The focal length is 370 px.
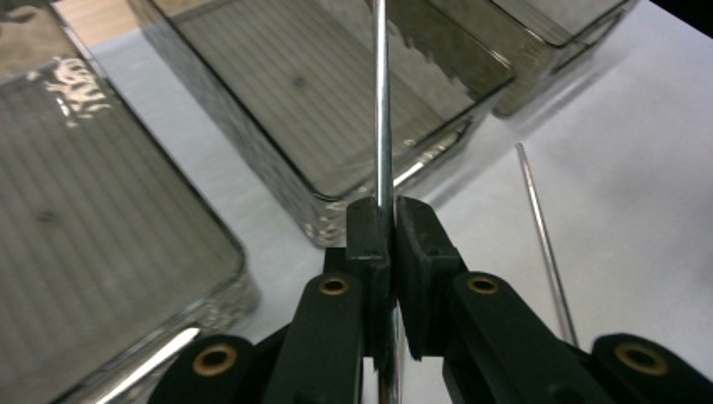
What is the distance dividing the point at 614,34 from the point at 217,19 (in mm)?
395

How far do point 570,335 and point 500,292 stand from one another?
0.687 ft

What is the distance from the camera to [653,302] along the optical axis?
247mm

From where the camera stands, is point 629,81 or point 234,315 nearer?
point 234,315

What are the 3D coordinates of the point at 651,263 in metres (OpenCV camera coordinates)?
(0.215, 0.045, 0.261)

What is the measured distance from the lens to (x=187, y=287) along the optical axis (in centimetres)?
21.8

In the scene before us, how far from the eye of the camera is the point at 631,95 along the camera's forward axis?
33.7cm

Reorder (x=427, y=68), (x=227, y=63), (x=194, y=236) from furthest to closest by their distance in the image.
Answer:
(x=227, y=63) > (x=427, y=68) > (x=194, y=236)

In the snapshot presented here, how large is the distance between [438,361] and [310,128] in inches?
7.21

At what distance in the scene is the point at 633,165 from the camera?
299mm

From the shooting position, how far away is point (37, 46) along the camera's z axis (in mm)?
269

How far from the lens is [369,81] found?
1.010 feet

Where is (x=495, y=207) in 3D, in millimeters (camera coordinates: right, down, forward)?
(103, 5, 267)

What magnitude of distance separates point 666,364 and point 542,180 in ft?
0.838

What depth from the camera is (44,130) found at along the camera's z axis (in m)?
0.254

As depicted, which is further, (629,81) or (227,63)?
(629,81)

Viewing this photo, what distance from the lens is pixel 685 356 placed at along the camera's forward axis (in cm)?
23.3

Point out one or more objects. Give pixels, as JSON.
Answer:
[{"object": "chopstick", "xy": [380, 118]}]
